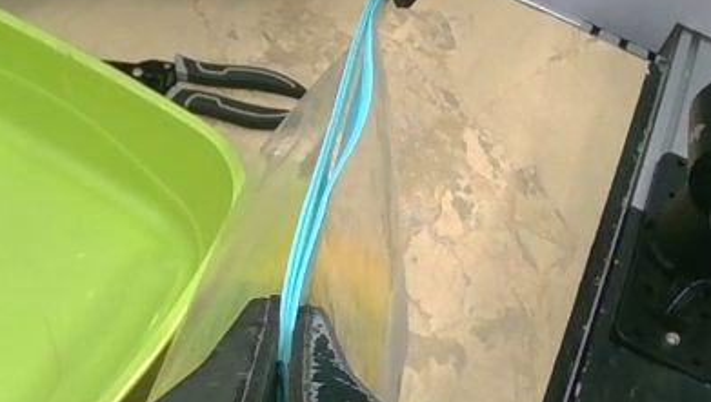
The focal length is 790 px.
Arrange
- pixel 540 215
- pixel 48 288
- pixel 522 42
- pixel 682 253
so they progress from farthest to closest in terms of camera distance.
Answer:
pixel 522 42, pixel 540 215, pixel 682 253, pixel 48 288

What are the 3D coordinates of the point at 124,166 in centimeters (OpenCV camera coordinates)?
(-14.9, -2.2, 50.1)

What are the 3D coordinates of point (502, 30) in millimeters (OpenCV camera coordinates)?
(135, -157, 724)

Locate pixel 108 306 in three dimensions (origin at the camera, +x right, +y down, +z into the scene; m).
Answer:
(-0.146, 0.062, 0.459)

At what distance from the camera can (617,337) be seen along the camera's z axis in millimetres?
516

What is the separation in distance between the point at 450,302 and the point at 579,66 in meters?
0.306

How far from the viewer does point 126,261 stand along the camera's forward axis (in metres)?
0.481

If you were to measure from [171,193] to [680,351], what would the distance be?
0.344 meters

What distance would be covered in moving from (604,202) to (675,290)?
0.091 metres

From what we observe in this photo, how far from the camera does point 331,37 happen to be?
662 millimetres

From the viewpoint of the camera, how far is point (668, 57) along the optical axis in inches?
29.58

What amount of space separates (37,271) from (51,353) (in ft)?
0.184

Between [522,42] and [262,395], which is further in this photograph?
[522,42]

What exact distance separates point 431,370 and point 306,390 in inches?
15.58

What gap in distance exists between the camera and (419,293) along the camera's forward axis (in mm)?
515

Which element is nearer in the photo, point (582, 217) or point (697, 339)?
point (697, 339)

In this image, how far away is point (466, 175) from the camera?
0.593 m

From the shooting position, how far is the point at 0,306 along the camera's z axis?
44.2 cm

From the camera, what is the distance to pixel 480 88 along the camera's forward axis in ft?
2.174

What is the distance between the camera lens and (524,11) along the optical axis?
748 millimetres

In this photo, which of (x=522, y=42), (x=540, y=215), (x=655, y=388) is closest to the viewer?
(x=655, y=388)

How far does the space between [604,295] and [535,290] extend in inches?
1.88

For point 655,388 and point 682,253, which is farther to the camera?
point 682,253
